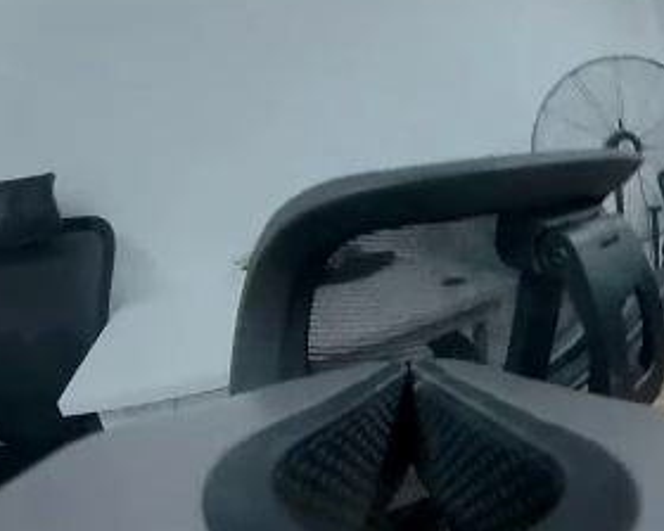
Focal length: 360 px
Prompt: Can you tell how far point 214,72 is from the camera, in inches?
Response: About 39.4in.

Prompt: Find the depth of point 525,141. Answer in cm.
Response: I'd estimate 146.8cm.

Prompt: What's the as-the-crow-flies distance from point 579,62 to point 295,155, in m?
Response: 1.832m

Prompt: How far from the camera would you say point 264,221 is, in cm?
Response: Point 264,221 sits about 113.9cm away.

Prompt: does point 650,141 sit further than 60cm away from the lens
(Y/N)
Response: Y.

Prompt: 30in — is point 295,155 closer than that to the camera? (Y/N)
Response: N.

